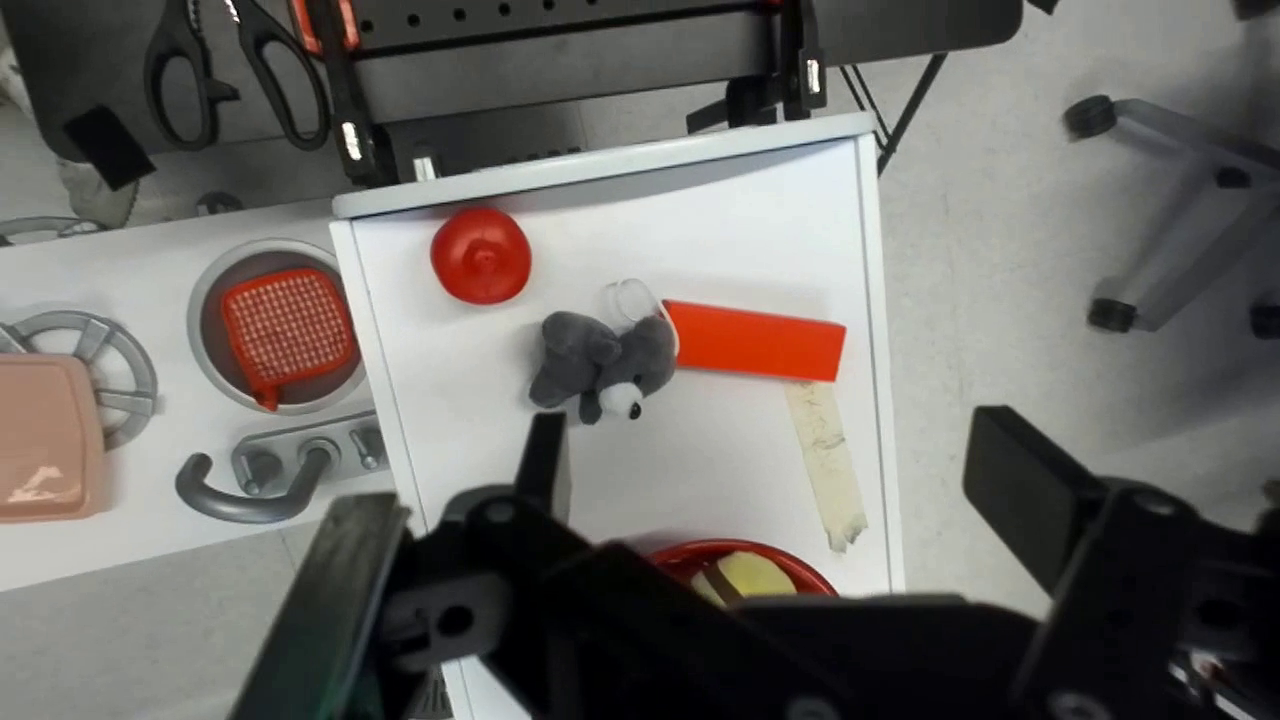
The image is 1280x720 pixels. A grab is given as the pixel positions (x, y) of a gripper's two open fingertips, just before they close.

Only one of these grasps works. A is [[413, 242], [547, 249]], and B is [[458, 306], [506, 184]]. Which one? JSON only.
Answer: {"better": "A", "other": "blocked"}

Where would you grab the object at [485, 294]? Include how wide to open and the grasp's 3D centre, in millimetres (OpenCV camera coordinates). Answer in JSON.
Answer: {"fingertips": [[378, 259], [580, 259]], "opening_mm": 84, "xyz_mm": [-67, -43, 314]}

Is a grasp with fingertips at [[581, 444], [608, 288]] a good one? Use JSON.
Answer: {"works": true}

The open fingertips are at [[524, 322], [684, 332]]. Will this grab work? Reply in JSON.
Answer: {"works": true}

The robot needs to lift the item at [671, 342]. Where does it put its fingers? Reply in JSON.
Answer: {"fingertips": [[502, 370], [696, 360]]}

